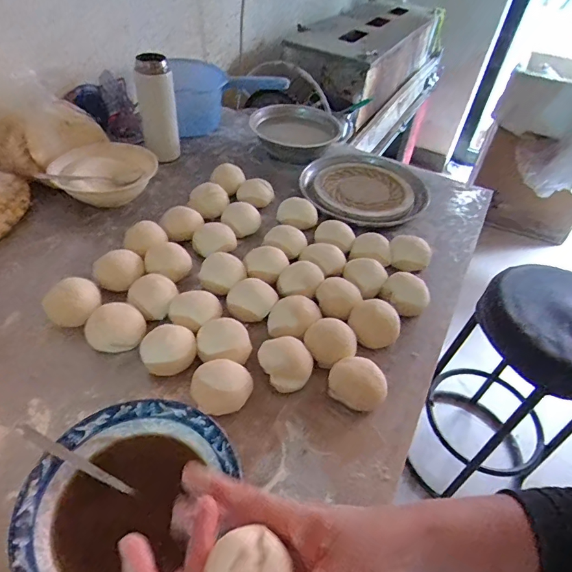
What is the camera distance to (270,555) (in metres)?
0.237

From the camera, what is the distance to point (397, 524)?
271mm

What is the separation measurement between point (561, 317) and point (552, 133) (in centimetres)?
142.0

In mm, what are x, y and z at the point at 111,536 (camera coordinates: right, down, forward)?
(-148, 213, 354)

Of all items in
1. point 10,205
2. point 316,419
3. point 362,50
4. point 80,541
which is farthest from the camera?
point 362,50

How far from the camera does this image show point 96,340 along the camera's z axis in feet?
1.588

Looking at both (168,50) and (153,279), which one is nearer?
(153,279)

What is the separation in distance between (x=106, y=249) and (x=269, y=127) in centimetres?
44.9

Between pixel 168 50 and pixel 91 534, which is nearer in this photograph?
pixel 91 534

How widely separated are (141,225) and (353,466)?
0.430 metres

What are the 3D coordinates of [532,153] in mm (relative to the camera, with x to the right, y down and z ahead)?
(1173, -630, 1978)

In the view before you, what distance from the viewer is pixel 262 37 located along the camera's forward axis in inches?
49.80

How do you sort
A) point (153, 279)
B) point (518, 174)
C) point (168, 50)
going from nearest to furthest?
point (153, 279) < point (168, 50) < point (518, 174)

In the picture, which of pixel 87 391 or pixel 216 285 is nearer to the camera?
pixel 87 391

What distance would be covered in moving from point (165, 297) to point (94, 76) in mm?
543

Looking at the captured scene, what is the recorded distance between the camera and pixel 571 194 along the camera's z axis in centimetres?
186.9

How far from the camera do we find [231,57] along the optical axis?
113.9cm

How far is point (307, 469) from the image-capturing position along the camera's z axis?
0.417m

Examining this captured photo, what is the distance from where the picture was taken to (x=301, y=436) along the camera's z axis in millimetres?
440

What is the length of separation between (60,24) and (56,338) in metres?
0.584

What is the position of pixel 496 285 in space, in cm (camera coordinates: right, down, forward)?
(44.4, -0.1, 87.8)

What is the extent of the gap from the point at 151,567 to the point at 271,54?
4.533 ft

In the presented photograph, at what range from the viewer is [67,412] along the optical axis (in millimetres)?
444
